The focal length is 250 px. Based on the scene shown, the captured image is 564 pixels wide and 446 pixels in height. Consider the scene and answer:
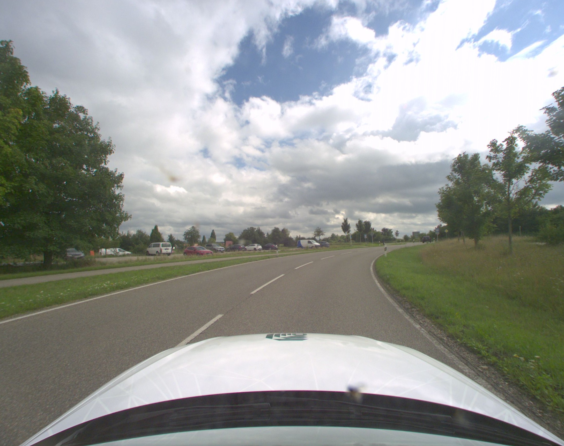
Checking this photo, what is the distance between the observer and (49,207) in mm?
14262

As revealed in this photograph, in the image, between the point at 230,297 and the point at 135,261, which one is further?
the point at 135,261

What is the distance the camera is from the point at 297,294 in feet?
22.6

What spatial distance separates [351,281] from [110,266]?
46.5 feet

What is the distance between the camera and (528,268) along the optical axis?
8711 mm

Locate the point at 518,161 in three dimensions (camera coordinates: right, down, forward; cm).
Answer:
(1197, -303, 1286)

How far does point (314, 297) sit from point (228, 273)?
5694 millimetres

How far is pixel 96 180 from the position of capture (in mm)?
14257

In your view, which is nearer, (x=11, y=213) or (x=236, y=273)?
(x=236, y=273)

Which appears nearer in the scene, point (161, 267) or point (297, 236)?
point (161, 267)

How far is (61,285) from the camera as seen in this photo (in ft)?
29.5

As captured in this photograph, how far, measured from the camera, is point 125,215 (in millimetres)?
18334

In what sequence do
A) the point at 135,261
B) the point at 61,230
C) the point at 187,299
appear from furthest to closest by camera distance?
the point at 135,261, the point at 61,230, the point at 187,299

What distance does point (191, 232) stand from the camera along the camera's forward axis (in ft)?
147

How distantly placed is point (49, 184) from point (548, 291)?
20147 millimetres

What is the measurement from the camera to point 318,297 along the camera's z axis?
6.46 metres

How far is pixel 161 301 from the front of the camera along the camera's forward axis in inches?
236

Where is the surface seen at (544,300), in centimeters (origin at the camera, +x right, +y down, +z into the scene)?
(613, 180, 575)

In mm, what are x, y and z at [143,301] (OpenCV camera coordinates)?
(-3402, 1909, 6104)

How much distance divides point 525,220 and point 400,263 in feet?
171

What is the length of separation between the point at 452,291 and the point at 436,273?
358cm

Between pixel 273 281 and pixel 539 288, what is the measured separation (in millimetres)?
7569

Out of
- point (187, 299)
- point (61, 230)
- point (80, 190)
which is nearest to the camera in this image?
point (187, 299)
